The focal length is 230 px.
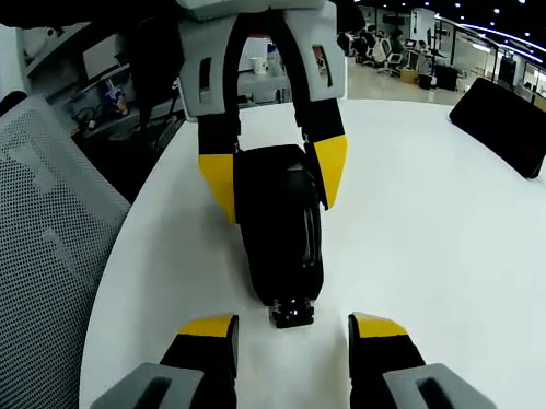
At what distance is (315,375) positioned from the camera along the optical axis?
10.8 centimetres

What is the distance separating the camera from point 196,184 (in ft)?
0.88

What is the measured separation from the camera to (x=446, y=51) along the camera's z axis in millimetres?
3260

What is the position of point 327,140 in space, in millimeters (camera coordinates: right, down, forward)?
(31, -37, 128)

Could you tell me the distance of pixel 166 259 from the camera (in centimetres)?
18.7

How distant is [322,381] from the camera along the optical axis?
4.12 inches

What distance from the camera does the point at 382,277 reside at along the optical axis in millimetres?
152

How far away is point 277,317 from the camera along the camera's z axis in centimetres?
13.1

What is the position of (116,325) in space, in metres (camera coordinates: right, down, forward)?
(-0.129, 0.096, 0.138)

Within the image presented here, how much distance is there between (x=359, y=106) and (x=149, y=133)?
120.8 centimetres

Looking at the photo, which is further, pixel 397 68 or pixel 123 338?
pixel 397 68

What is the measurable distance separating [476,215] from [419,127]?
223mm

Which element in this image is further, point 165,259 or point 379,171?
point 379,171

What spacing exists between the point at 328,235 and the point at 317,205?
0.08 metres

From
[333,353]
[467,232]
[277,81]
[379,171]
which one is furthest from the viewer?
[277,81]

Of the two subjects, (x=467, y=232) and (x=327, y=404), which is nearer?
(x=327, y=404)

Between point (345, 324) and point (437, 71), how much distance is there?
4952 millimetres

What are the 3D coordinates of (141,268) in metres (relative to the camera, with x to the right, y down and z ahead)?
(-0.120, 0.057, 0.181)

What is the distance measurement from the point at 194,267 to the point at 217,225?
48 millimetres

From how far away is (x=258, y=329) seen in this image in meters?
0.14

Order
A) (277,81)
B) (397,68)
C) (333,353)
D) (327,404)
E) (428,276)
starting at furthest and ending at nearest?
1. (397,68)
2. (277,81)
3. (428,276)
4. (333,353)
5. (327,404)

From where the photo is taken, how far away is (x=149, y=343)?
12.8 centimetres

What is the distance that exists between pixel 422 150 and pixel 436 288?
223 millimetres
